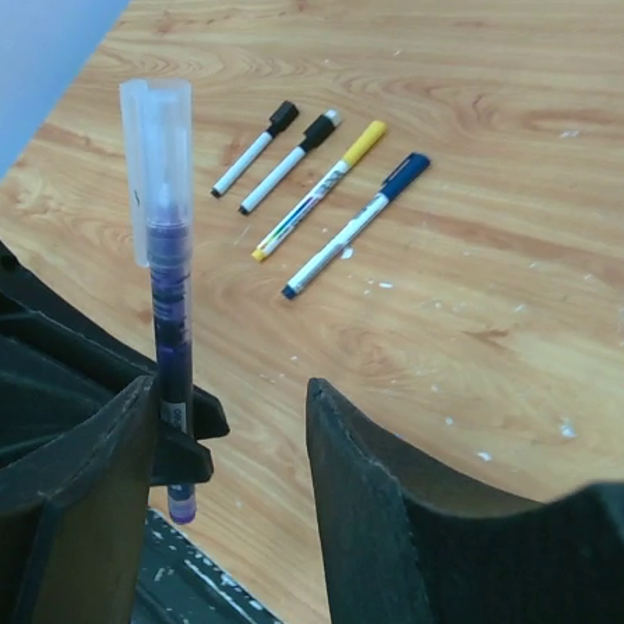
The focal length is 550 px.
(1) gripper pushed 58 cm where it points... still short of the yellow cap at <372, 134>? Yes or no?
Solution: no
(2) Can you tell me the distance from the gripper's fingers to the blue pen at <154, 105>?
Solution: My estimate: 7.6 cm.
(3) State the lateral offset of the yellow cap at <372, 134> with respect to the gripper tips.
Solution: About 11.0 cm right.
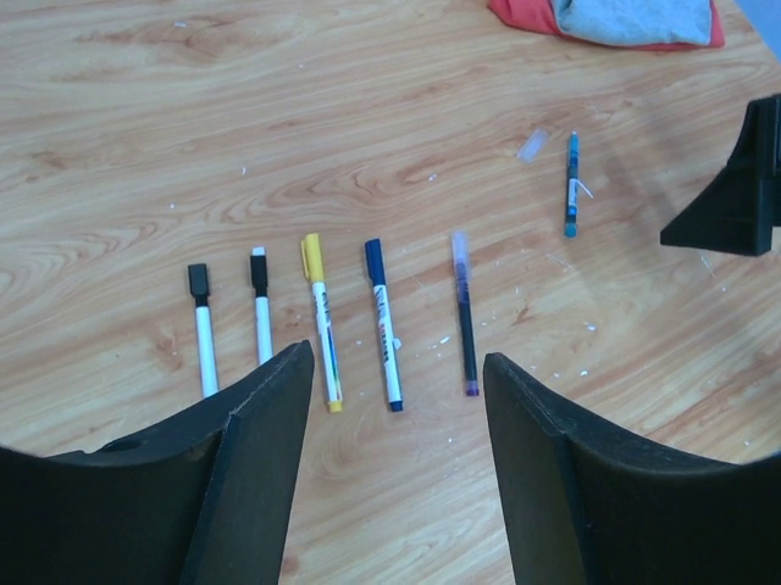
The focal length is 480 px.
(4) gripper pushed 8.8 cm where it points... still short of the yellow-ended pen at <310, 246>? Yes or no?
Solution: yes
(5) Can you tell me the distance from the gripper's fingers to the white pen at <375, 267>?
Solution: My estimate: 24.1 cm.
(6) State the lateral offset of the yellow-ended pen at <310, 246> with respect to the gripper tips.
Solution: About 7.3 cm left.
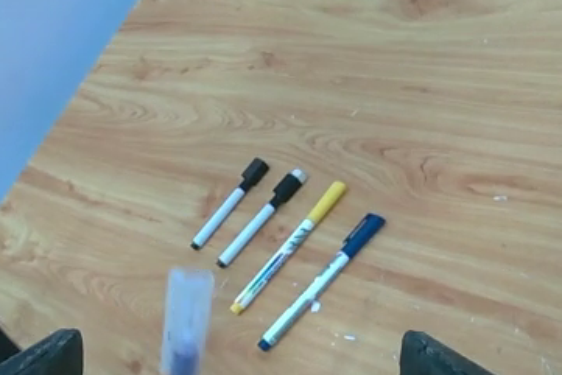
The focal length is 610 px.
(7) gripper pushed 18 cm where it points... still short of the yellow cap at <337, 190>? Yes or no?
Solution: yes
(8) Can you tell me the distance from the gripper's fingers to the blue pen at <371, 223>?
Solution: My estimate: 34.9 cm.
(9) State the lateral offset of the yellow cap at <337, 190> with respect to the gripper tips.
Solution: About 8.4 cm right.
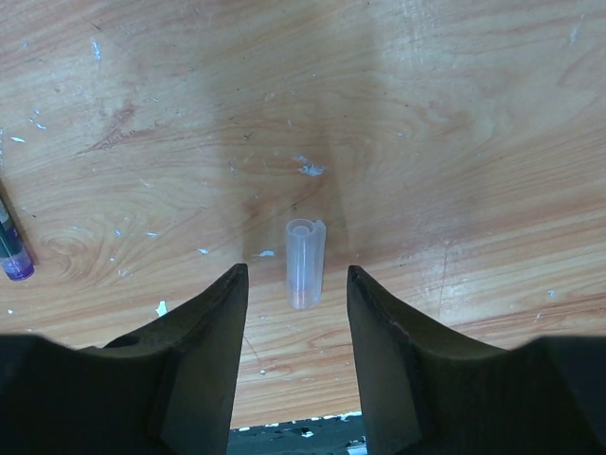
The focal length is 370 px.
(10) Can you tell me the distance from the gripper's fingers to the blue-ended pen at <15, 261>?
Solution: My estimate: 11.0 cm.
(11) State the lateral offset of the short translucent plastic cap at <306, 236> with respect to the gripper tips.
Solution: About 0.9 cm right.
